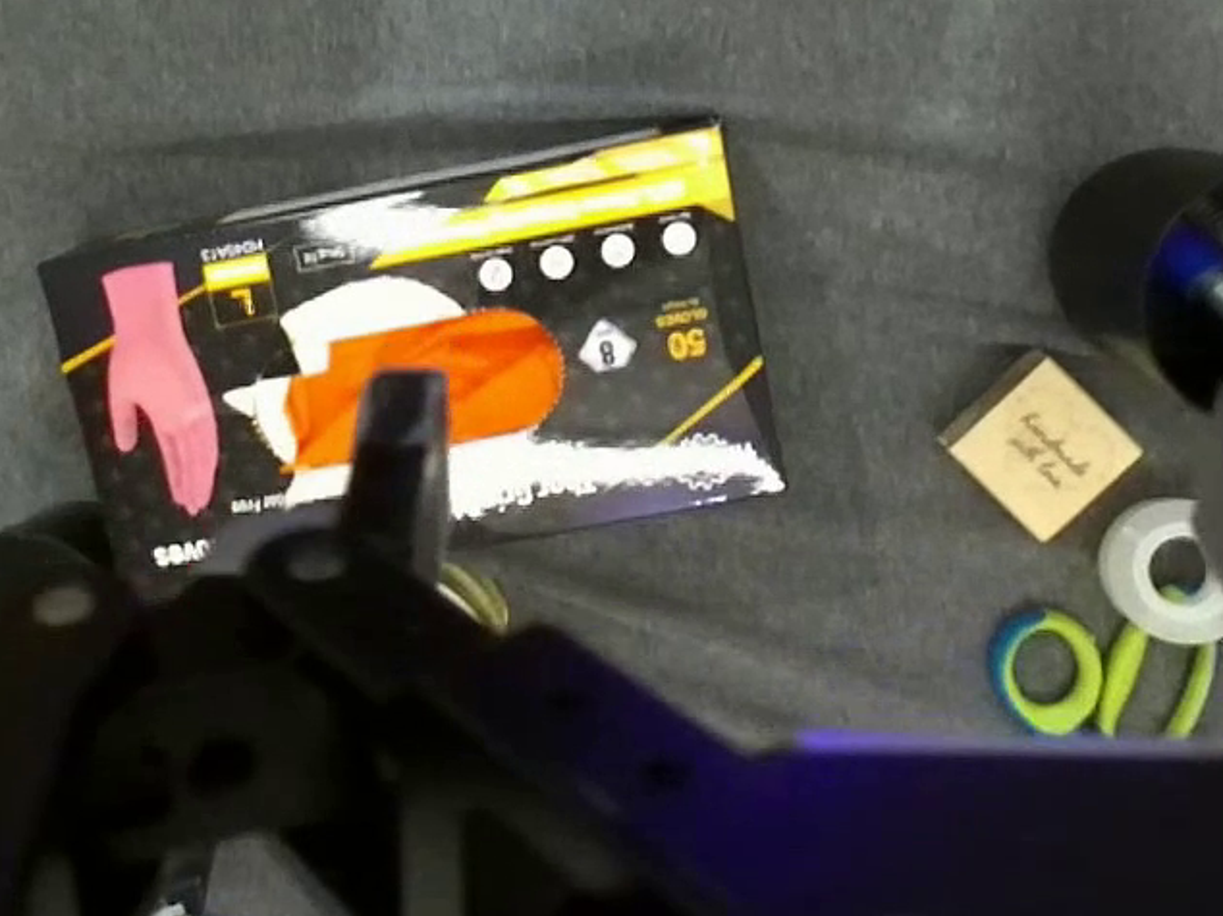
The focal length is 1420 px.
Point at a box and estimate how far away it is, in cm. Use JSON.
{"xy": [535, 272], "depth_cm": 47.4}
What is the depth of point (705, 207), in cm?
47.0
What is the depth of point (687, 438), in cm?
48.5
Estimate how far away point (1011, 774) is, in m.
0.094
